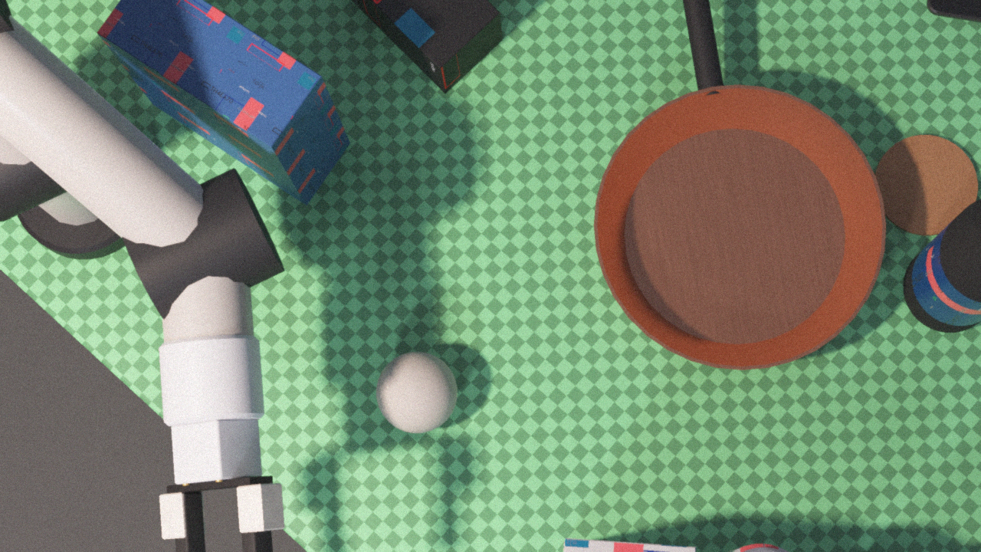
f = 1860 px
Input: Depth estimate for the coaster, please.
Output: Roughly 1.57 m
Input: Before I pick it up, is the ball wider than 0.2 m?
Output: No
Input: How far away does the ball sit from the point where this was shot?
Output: Roughly 1.49 m
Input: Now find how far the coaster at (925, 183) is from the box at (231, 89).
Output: Roughly 0.59 m
